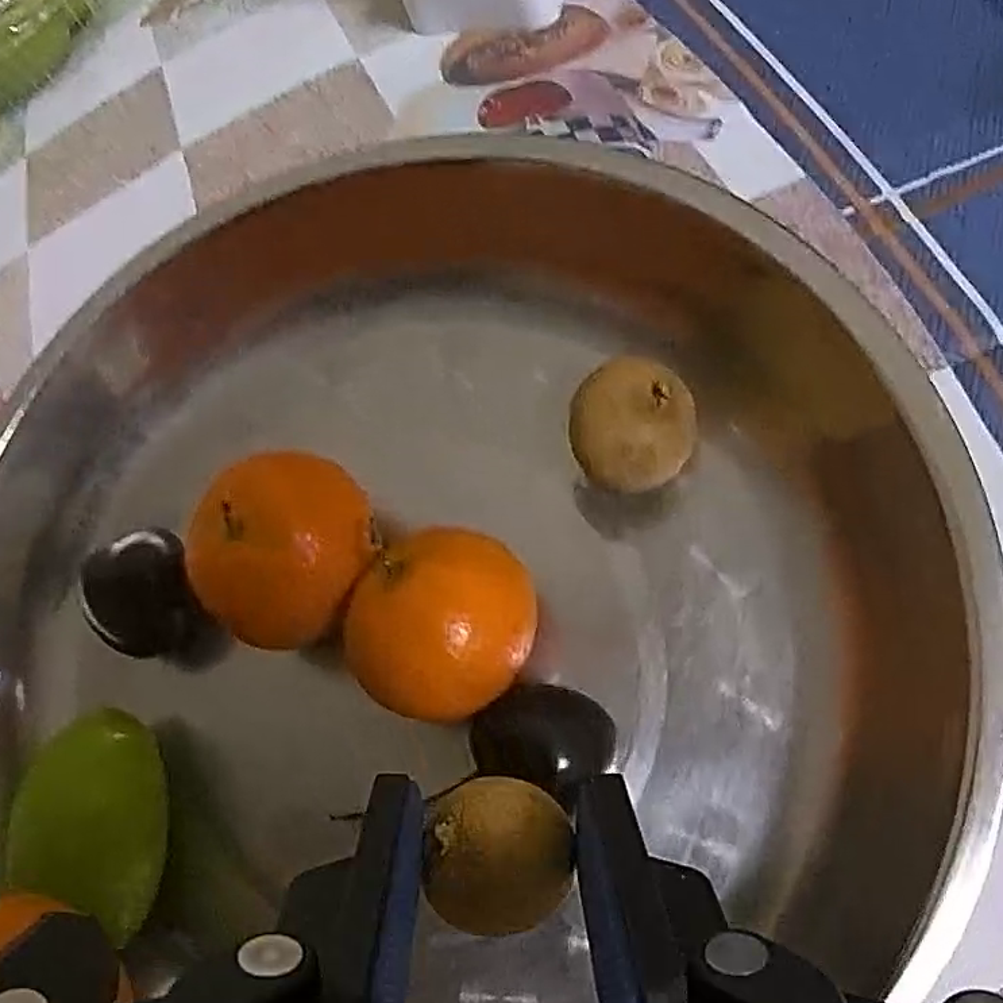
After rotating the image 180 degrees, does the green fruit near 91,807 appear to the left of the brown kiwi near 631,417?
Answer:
no
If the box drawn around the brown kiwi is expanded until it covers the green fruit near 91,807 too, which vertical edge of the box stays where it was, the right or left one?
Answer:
right
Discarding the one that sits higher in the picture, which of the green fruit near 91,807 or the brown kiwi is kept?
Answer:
the green fruit
